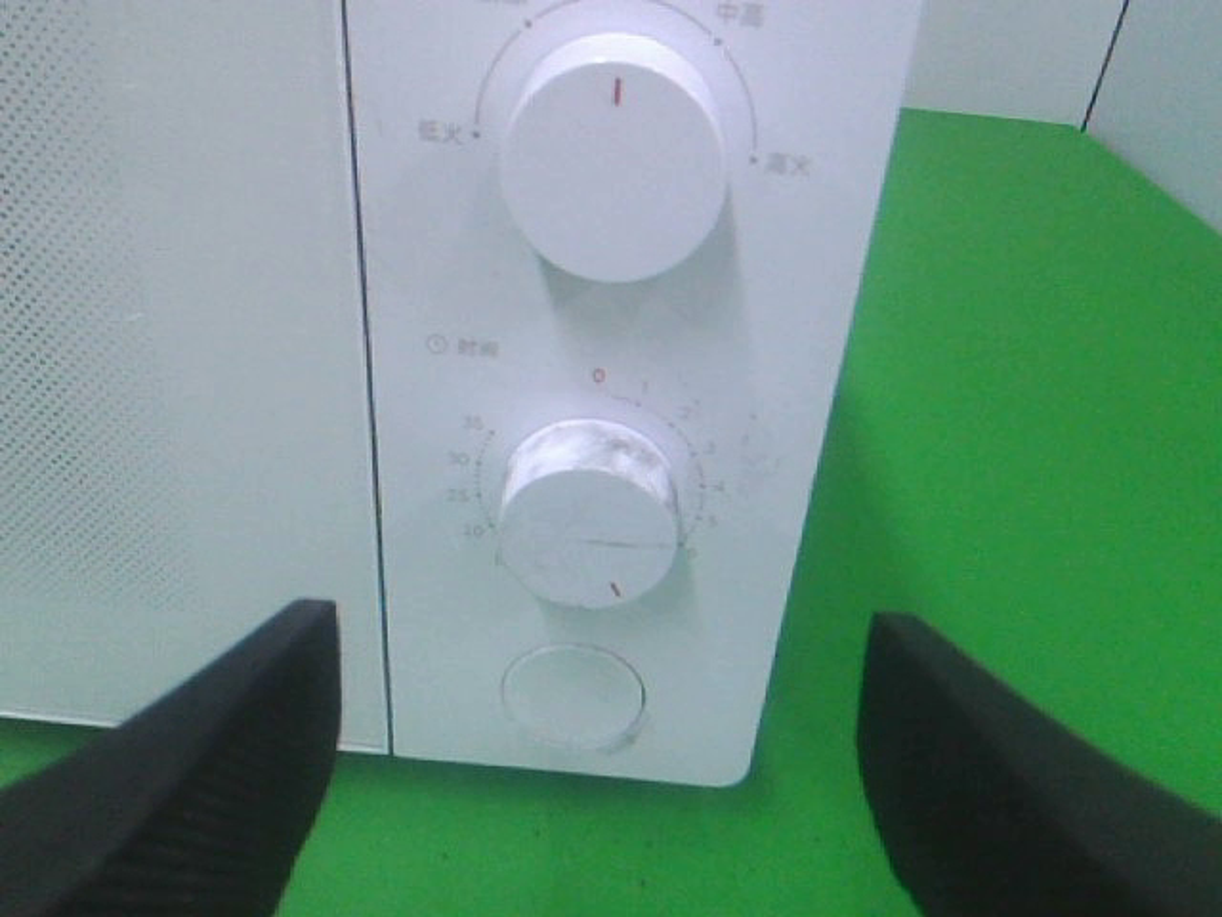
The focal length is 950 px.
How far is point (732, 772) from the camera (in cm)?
25.3
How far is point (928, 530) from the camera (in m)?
0.38
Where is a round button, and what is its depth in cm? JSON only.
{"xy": [566, 694], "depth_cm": 23.8}
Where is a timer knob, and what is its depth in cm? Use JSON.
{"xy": [592, 512], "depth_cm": 18.8}
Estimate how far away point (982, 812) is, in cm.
9.4
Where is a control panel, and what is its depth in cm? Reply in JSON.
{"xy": [632, 346], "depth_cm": 18.6}
